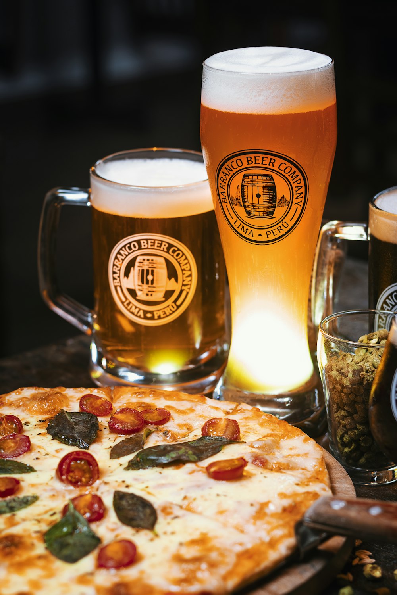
Measured side to side, is the cherry tomato slice located at (x=78, y=469) larger than 10 mm? Answer yes or no.
Yes
Give me the depth of the cherry tomato slice located at (x=78, y=469).
631 mm
Would the second beer mug located at (x=147, y=272) go between two walls 60 mm apart? Answer yes or no.
No
What's the real length of the clear drinking glass located at (x=269, y=214), longest dimension?
216 mm
depth of the second beer mug located at (x=147, y=272)
733 mm
